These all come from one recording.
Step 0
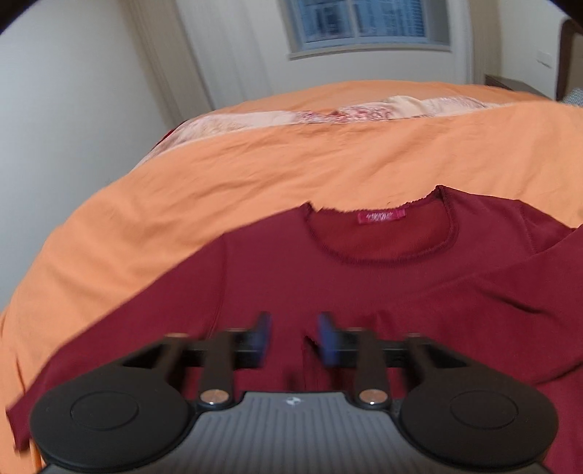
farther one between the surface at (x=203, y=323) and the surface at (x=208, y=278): The surface at (x=208, y=278)
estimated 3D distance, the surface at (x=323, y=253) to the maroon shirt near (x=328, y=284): 4 cm
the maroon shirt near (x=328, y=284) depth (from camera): 25 cm
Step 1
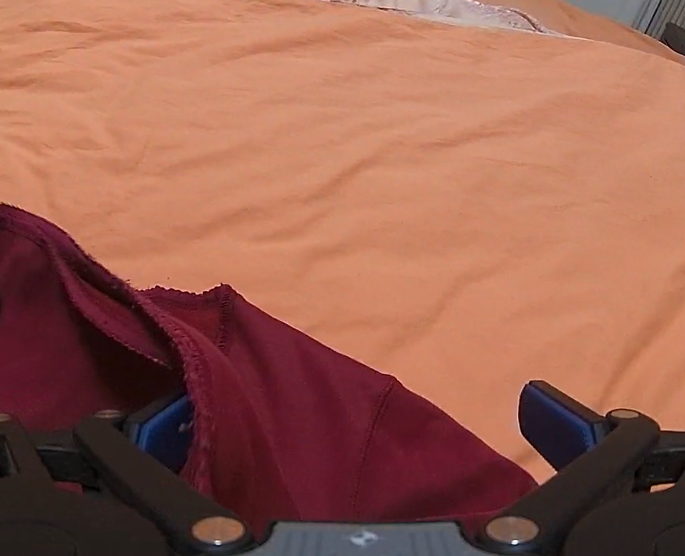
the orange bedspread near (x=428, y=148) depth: 42 cm
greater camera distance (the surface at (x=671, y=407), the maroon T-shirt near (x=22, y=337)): The surface at (x=671, y=407)
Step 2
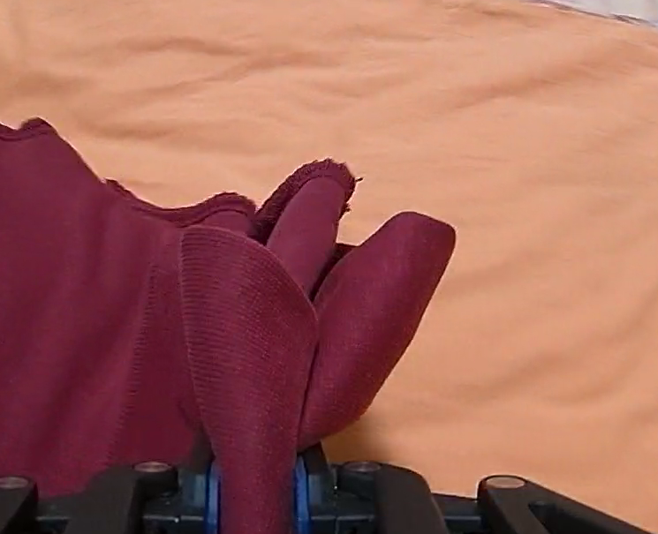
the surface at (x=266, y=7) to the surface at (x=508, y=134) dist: 22 cm
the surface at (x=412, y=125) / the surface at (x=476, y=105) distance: 5 cm
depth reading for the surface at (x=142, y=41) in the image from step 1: 45 cm
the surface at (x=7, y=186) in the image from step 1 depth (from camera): 33 cm
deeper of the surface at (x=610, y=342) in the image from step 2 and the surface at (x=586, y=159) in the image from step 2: The surface at (x=586, y=159) in the image from step 2
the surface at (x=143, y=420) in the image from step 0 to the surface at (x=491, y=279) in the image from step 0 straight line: 28 cm
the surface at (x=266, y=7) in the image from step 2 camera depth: 50 cm
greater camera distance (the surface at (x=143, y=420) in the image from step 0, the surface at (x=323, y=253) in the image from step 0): The surface at (x=323, y=253) in the image from step 0
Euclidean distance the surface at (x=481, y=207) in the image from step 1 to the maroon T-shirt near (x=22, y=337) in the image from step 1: 33 cm
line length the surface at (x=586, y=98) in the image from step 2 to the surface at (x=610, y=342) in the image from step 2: 21 cm
